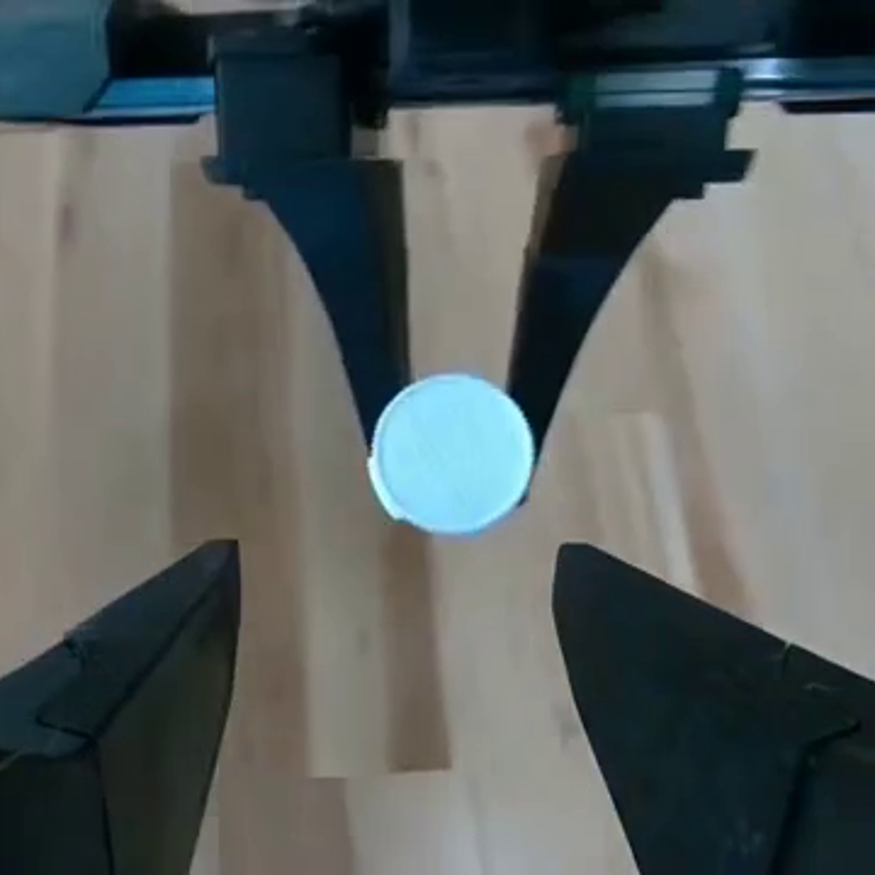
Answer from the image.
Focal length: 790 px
Is the gripper pointing at the white ribbed cap tightly enough, meaning within 3 centimetres? Return JSON.
Answer:
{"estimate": true}
How far forward must the end effector still travel before its fingertips draw level with the white ribbed cap (cm)? Return JSON.
Answer:
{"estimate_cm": 1.7}
